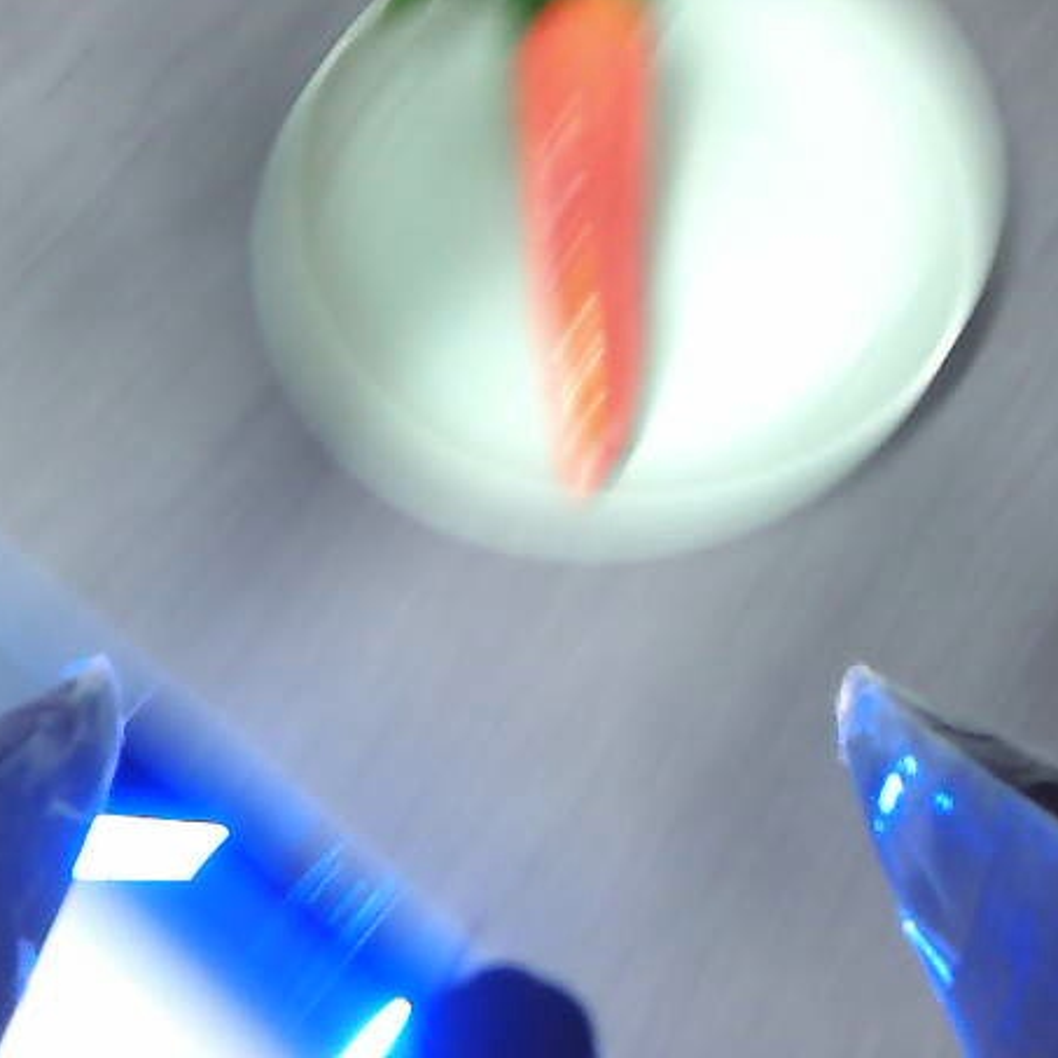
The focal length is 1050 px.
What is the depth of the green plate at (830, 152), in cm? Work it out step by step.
Actual span ≈ 22.4 cm
Edges: (263, 319), (1003, 182)
Apparent span = √((1003 − 263)² + (319 − 182)²) = 753 px
Depth = focal length × actual span / apparent span = 1050 × 22.4 / 753 = 31.2 cm
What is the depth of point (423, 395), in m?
0.315
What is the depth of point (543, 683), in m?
0.292
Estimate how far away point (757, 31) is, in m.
0.320
